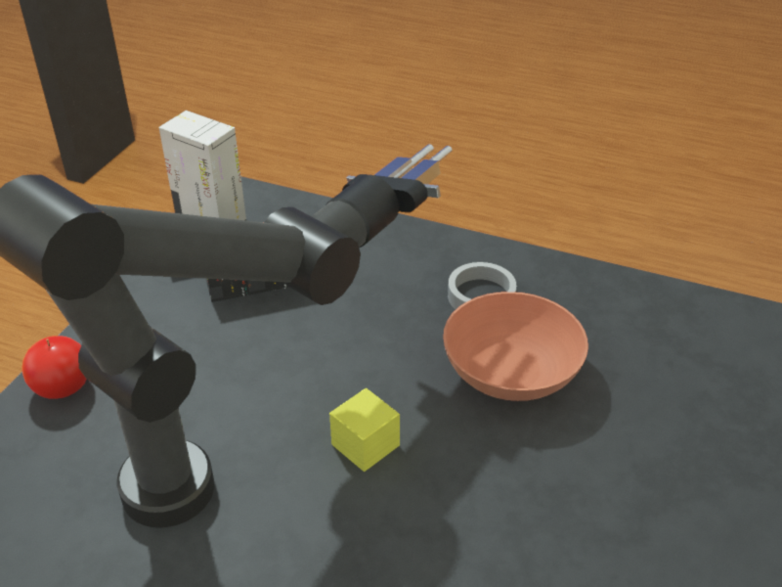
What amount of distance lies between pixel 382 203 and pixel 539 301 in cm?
28.8

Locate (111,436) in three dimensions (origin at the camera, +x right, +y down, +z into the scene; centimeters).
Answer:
(-33.2, 17.1, 111.4)

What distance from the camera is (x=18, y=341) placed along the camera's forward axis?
7.390 ft

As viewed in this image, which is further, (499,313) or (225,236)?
(499,313)

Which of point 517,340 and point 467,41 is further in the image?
point 467,41

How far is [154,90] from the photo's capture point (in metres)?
3.213

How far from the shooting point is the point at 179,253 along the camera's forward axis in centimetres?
84.1

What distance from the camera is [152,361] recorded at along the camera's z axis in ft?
2.871

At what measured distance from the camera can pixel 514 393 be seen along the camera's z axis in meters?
1.098

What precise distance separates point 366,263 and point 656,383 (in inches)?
17.46

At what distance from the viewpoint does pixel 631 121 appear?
3039mm

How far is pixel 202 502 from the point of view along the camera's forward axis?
1.023 meters

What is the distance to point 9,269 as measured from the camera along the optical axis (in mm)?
2465

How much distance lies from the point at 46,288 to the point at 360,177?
42.9 cm

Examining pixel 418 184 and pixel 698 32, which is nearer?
pixel 418 184

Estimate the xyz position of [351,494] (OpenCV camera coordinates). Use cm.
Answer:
(-4.4, 22.5, 104.8)

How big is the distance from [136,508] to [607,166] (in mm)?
2147
